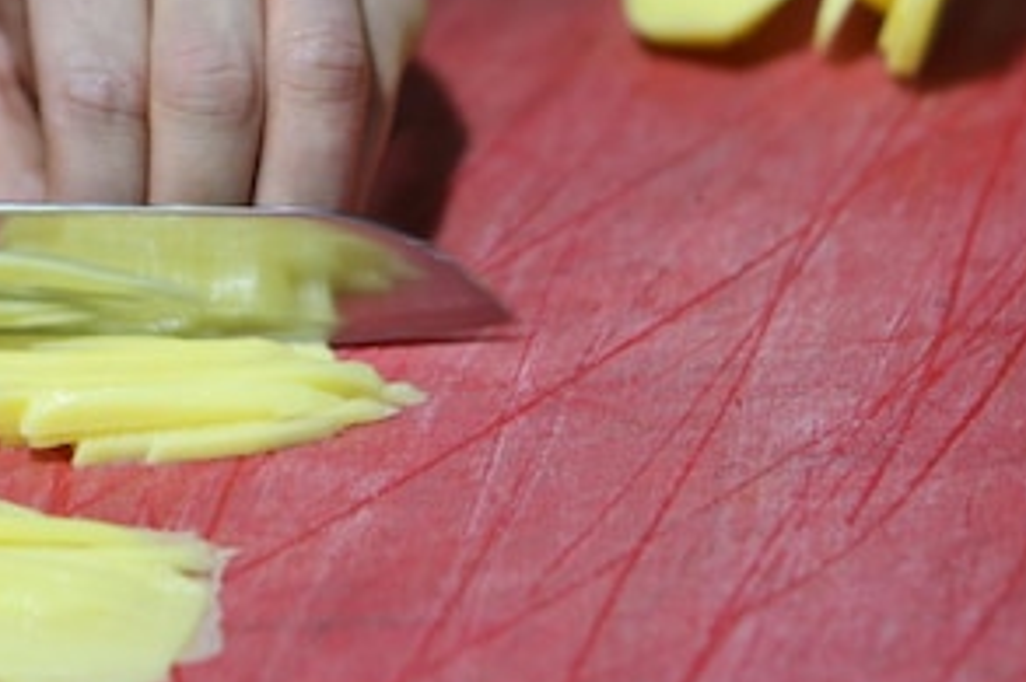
* **sensor-to-potato stick located at <225, 438> distance:** 61.1 centimeters
* **line length the potato stick located at <225, 438> to the knife located at <40, 281>:** 4.6 centimeters
* **the knife observed depth:** 62.6 centimeters
* **estimated depth of the spot at <908, 162>:** 67.7 centimeters
* **estimated 3D distance, the spot at <183, 120> to the spot at <337, 47>:** 3.2 centimeters
